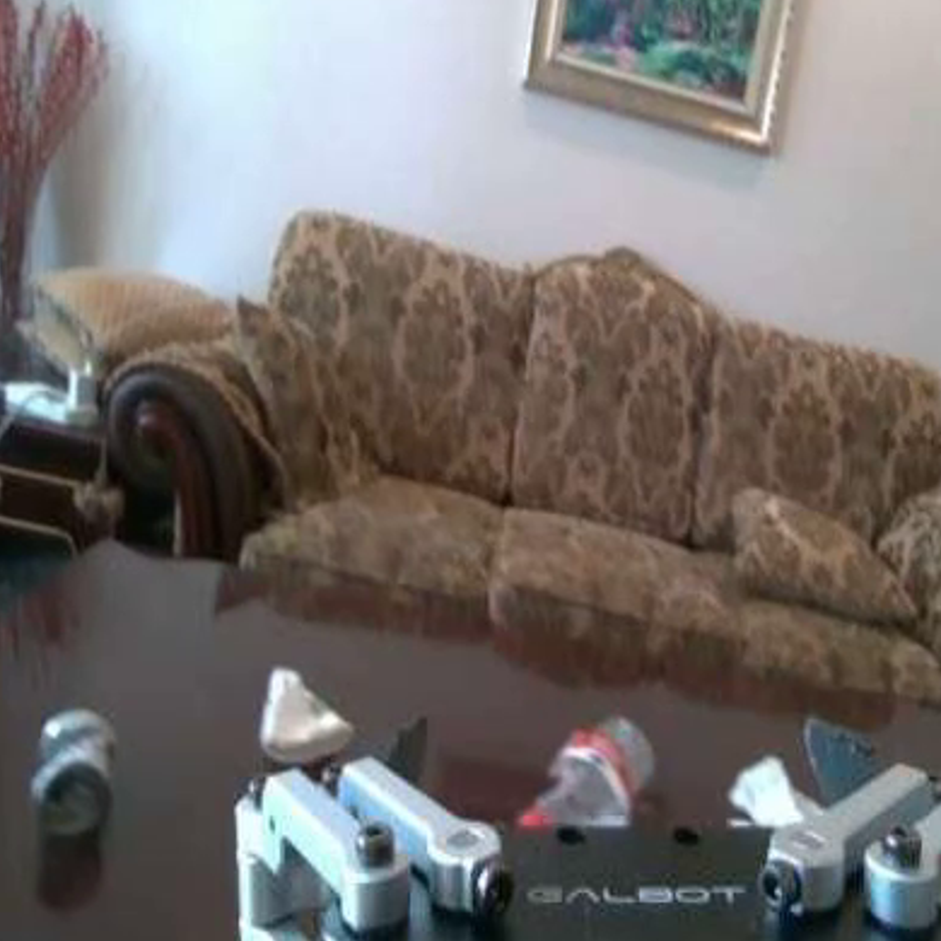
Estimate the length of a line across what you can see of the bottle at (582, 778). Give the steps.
Actual size ≈ 9.4 cm
Edge pixels: (553, 761), (630, 806)
Size in the image = √((630 - 553)² + (806 - 761)²) = 89 px
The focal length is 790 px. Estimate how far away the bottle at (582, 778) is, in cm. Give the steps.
Distance = focal length · actual size / size in the image = 790 · 9.4 / 89 = 83.4 cm
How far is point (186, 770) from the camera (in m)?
0.804
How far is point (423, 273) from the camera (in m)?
2.276
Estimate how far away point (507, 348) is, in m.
2.304
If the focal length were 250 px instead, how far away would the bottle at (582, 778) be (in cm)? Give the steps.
Distance = focal length · actual size / size in the image = 250 · 9.4 / 89 = 26.4 cm
